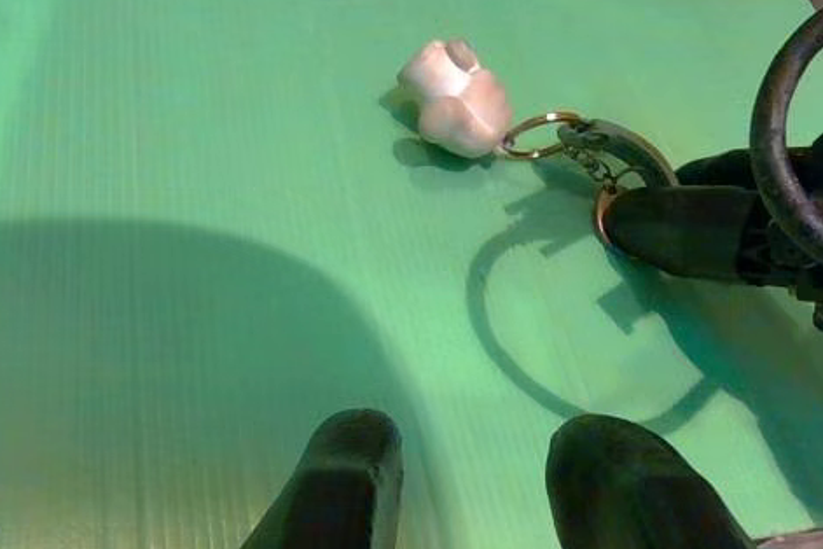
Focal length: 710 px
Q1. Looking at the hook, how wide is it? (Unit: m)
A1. 0.036

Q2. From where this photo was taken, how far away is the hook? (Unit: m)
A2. 0.202

